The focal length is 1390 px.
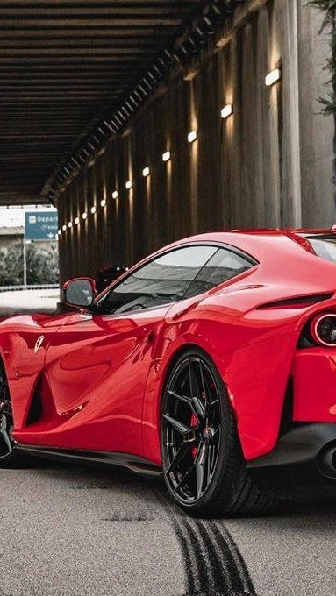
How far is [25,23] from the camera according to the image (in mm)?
27960

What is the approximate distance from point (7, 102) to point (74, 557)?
36438 millimetres

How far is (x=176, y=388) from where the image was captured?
20.1ft

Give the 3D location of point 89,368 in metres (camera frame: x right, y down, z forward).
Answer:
(-0.39, 0.35, 6.99)

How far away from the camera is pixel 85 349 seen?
7.05 m

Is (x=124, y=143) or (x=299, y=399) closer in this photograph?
(x=299, y=399)

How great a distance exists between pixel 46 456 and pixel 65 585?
104 inches

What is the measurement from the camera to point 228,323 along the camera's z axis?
5.79 metres

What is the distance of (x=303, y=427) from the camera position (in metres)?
5.39

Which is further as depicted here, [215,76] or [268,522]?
[215,76]

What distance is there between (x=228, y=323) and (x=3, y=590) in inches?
61.7

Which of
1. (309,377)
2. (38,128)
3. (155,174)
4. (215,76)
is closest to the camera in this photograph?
(309,377)

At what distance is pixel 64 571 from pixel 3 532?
2.92ft

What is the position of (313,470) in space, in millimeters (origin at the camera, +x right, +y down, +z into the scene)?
(561, 662, 5382)

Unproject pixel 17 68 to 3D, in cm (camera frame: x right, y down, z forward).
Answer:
(-371, -564, 3411)

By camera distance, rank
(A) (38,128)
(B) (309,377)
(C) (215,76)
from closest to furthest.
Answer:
1. (B) (309,377)
2. (C) (215,76)
3. (A) (38,128)

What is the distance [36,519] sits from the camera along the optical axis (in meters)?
6.18

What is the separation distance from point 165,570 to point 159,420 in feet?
4.12

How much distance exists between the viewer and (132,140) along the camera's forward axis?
1611 inches

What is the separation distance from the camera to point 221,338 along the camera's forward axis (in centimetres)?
578

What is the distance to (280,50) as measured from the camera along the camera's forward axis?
71.2ft

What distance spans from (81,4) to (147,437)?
2133 cm

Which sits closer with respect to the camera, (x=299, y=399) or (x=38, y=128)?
(x=299, y=399)
